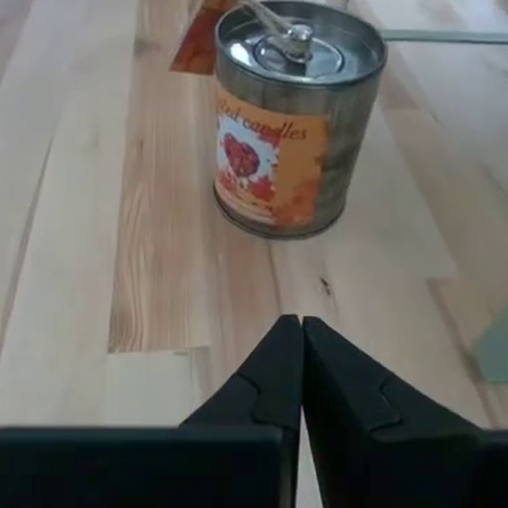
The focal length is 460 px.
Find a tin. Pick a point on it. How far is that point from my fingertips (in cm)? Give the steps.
Where the fingertips would meet: at (303, 336), depth ≈ 10.9 cm
Tin: at (297, 115), depth ≈ 18.5 cm
Ahead = object depth − fingertip depth = 18.5 − 10.9 = 7.6 cm
Right of the fingertips ≈ 0.5 cm
Down from the fingertips ≈ -7.6 cm
Straight-line distance = √(ahead² + right² + down²) = √(7.6² + 0.5² + (-7.6)²) = 10.8 cm
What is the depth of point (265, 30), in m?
0.202
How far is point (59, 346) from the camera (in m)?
0.191
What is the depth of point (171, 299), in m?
0.211
